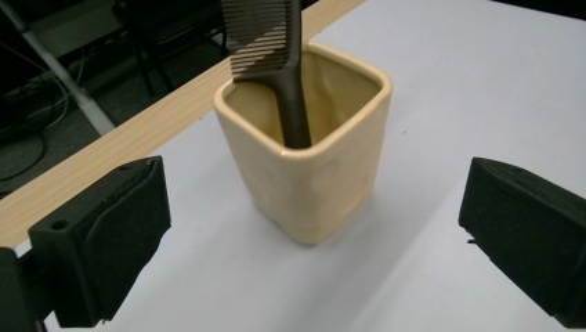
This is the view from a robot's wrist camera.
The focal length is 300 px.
The vector from the cup located at (314, 166) to point (140, 65) has a length of 51 inches.
The distance from the camera to point (466, 57) is 14 inches.
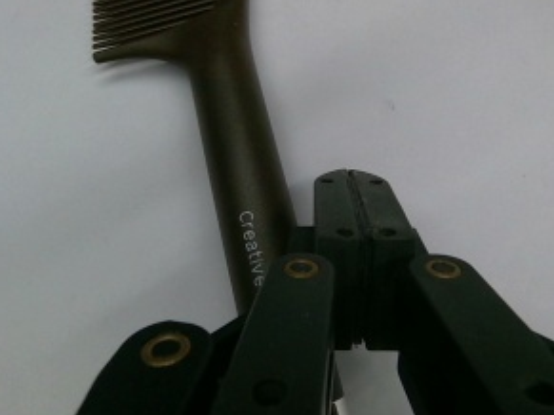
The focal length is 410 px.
The vector from point (44, 58) to the thick handle located at (238, 157) has a length of 3 inches.
The distance from the camera to point (402, 297) is 3 inches.
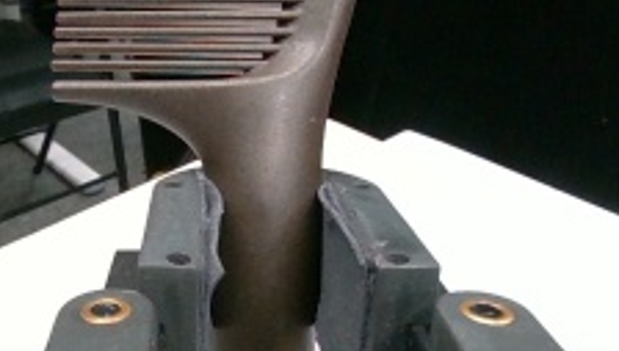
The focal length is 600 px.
The vector from point (42, 51) to point (225, 142) has a length of 46 inches.
The distance from the camera to the comb located at (244, 67) is 4 inches.
